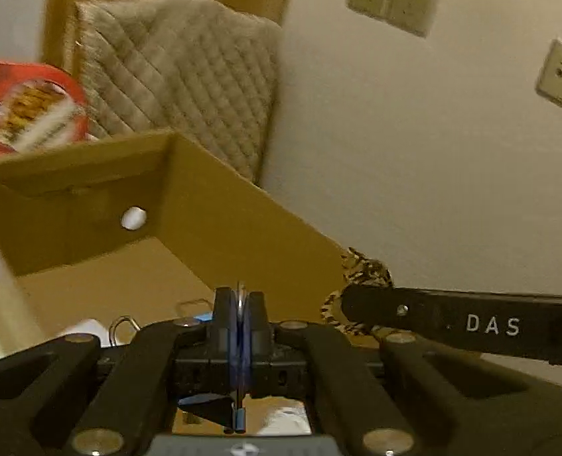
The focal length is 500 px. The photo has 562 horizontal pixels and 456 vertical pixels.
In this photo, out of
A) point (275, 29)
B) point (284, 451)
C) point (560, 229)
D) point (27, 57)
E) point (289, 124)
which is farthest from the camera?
point (289, 124)

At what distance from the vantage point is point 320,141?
3.184 ft

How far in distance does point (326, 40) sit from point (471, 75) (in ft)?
0.97

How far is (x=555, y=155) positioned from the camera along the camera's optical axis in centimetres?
68.9

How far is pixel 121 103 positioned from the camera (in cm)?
68.6

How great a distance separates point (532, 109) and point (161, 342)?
75.7 centimetres

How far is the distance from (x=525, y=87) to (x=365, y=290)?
0.64m

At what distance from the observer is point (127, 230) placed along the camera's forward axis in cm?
48.2

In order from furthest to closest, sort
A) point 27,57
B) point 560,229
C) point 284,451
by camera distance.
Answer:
point 560,229
point 27,57
point 284,451

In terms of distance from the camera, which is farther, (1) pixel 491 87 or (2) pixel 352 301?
(1) pixel 491 87

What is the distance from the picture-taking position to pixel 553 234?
722 millimetres

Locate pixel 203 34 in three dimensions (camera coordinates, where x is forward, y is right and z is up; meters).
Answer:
(0.745, -0.123, 0.309)

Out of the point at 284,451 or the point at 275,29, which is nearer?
the point at 284,451

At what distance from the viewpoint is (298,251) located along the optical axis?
387 millimetres

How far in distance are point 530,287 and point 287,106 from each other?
59.1 cm

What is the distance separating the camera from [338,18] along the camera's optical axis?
867 millimetres

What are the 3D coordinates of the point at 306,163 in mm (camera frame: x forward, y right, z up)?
(1003, 53, 131)

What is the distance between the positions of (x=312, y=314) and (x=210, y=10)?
1.831 feet

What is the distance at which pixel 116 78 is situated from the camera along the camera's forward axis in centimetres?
66.2

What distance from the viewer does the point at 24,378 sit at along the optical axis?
0.08m

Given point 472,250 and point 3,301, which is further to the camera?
point 472,250

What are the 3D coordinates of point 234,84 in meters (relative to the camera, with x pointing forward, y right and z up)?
(0.839, -0.080, 0.251)

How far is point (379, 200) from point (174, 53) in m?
0.46
